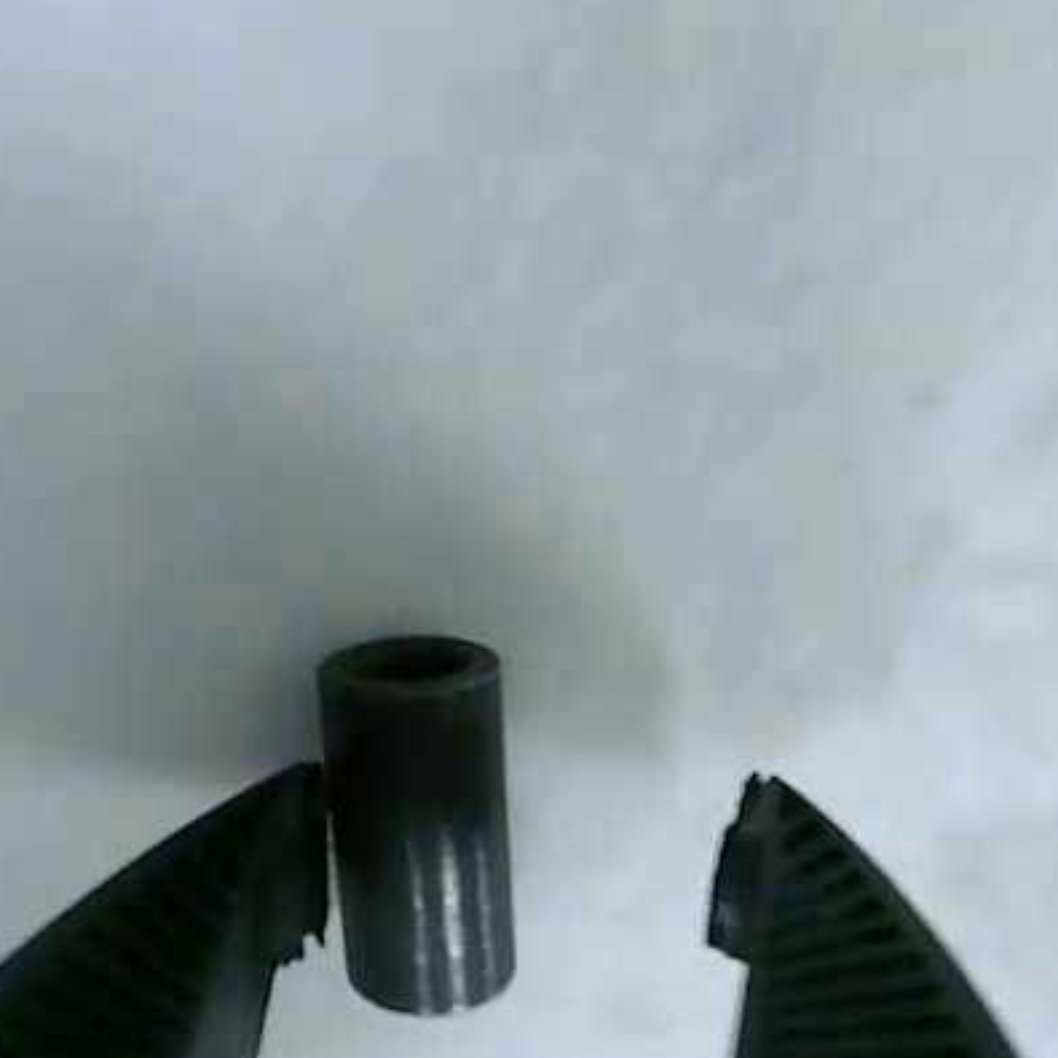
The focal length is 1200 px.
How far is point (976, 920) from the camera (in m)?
0.148
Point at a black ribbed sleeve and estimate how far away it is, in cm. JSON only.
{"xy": [419, 823], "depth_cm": 12.2}
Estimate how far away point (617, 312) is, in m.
0.123
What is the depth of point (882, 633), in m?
0.137
